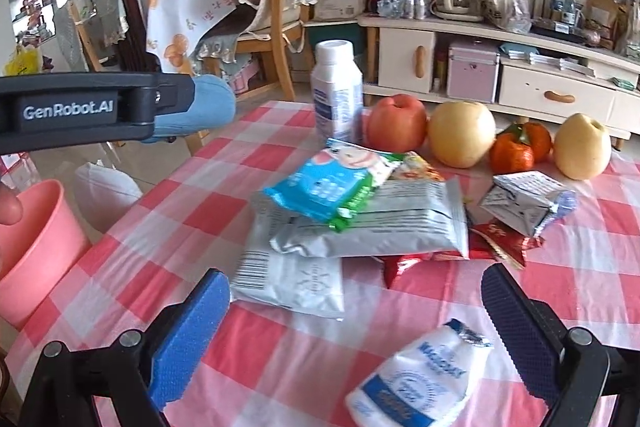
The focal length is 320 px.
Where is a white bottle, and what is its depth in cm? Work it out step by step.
Pixel: (336, 91)
Edges: (311, 91), (362, 90)
Size in the image = √((362 - 311)² + (91 - 90)²) = 51 px
Physical size ≈ 5.9 cm
Depth = focal length · physical size / size in the image = 320 · 5.9 / 51 = 37.0 cm
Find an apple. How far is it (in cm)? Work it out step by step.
Pixel: (396, 122)
Edges: (363, 121), (427, 125)
Size in the image = √((427 - 363)² + (125 - 121)²) = 64 px
Physical size ≈ 7.5 cm
Depth = focal length · physical size / size in the image = 320 · 7.5 / 64 = 37.5 cm
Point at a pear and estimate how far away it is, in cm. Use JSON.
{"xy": [461, 132], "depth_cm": 32.7}
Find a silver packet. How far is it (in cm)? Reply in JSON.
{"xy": [375, 226], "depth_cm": 21.8}
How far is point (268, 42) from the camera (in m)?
1.276
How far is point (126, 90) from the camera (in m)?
0.070
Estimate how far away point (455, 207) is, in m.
0.241
